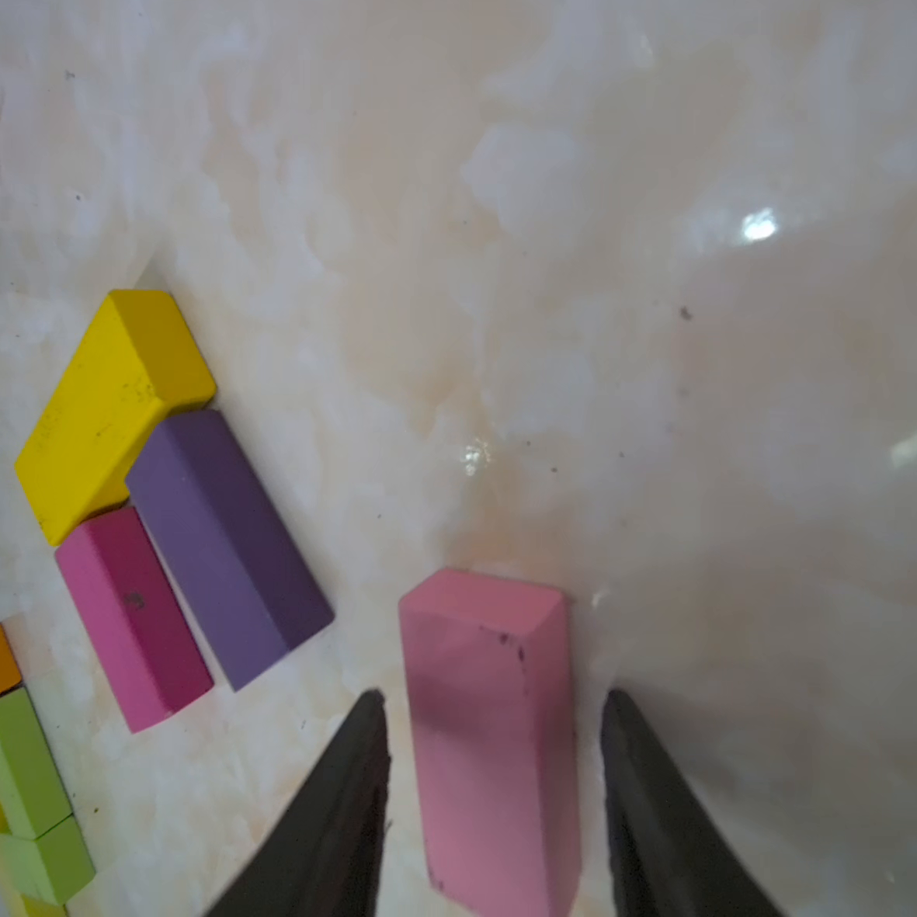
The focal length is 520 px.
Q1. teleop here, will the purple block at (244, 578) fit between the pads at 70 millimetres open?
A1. Yes

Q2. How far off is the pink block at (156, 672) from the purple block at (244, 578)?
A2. 64 millimetres

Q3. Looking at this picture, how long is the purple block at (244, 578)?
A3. 60 millimetres

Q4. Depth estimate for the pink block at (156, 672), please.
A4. 154 millimetres

